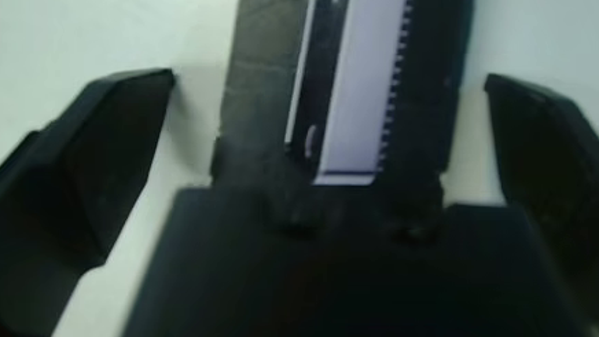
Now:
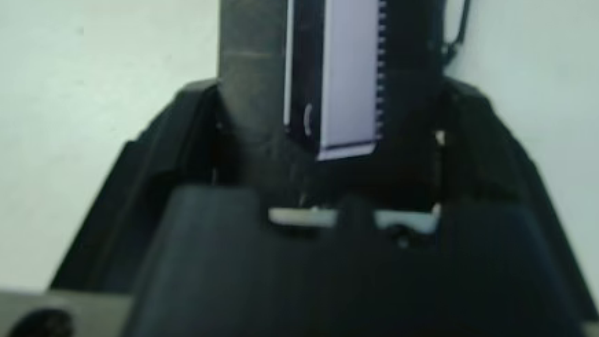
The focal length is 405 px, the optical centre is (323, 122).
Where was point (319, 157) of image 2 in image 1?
moved
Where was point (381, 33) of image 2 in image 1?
moved
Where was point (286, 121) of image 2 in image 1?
moved
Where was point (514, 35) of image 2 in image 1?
out of view
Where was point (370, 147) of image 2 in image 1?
moved
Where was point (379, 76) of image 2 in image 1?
moved
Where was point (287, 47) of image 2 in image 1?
moved
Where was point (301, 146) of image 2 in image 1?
moved
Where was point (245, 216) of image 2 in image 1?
on the gripper
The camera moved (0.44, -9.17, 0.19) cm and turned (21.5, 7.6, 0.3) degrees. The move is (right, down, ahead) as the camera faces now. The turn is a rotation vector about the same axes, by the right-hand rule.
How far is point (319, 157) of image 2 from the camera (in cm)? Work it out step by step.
In image 1: it moved, so can't triangulate
Depth ≈ 9.3 cm
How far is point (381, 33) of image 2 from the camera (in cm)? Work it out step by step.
In image 1: it moved, so can't triangulate
Depth ≈ 10.1 cm
